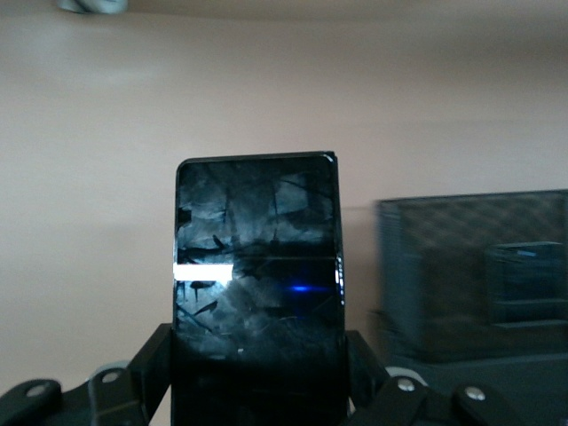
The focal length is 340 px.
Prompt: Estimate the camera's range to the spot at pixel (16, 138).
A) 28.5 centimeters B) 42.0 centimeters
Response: B) 42.0 centimeters

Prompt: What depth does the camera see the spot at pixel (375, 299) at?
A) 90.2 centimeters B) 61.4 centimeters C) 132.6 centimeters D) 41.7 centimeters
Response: D) 41.7 centimeters

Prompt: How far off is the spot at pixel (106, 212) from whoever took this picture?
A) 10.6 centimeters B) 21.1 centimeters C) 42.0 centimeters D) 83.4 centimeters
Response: C) 42.0 centimeters

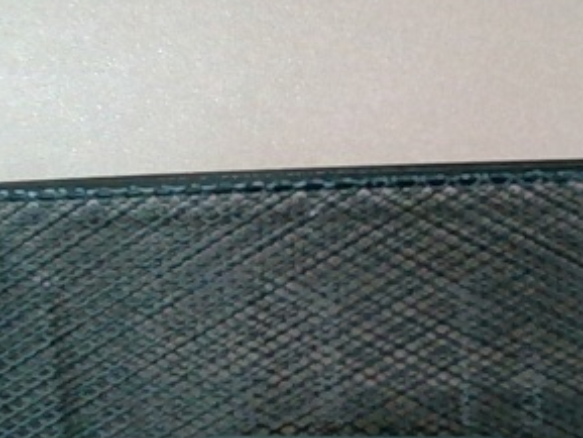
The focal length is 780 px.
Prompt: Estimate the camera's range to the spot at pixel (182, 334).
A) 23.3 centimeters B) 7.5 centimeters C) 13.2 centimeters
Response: A) 23.3 centimeters

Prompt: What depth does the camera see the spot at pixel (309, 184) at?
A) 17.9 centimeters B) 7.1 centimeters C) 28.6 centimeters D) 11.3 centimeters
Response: A) 17.9 centimeters

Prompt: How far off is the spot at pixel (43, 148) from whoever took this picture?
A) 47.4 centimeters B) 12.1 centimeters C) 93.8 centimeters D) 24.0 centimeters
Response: D) 24.0 centimeters

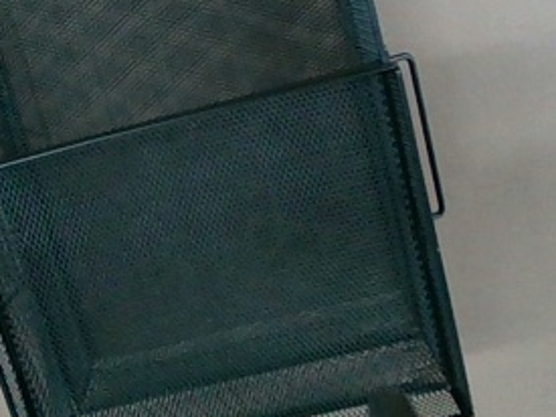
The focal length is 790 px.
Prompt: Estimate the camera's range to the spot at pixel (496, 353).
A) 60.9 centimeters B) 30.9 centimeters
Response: A) 60.9 centimeters

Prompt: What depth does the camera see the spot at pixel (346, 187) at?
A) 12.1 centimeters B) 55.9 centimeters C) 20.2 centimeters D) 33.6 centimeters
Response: B) 55.9 centimeters

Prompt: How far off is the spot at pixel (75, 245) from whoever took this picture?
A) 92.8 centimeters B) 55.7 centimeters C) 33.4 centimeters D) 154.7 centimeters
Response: B) 55.7 centimeters

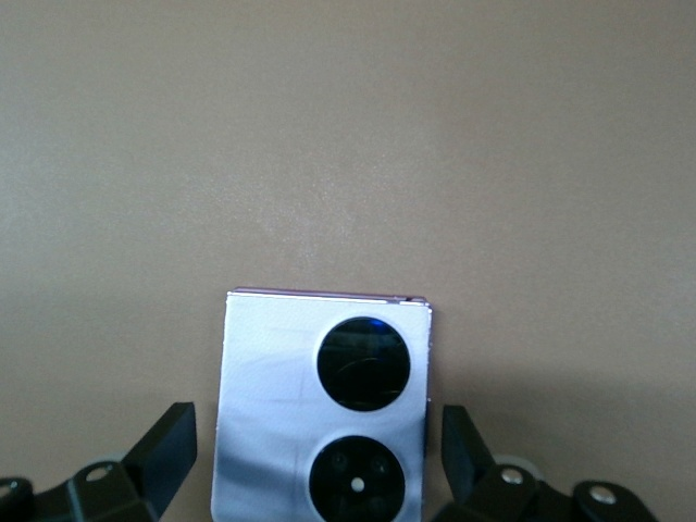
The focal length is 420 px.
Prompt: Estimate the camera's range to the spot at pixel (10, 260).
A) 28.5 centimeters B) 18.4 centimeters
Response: B) 18.4 centimeters

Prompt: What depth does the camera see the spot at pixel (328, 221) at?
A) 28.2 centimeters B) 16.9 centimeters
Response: B) 16.9 centimeters

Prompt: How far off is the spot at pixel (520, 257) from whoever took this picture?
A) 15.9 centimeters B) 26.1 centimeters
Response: A) 15.9 centimeters

